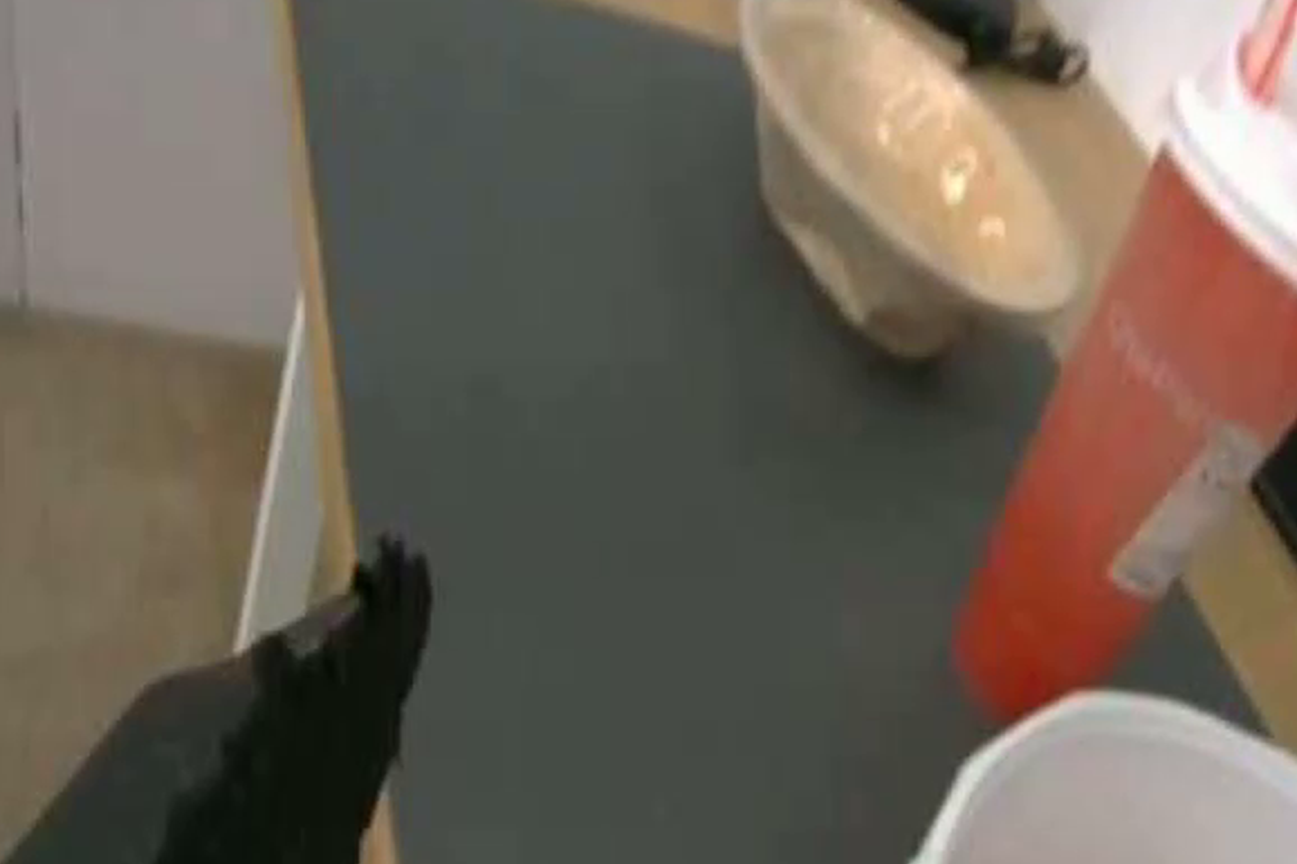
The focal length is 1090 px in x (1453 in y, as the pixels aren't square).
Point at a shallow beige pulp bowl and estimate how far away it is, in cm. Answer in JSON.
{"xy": [905, 164], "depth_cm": 58.7}
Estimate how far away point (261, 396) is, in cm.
132.2
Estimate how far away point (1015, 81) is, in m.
0.869
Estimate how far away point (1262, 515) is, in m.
0.633
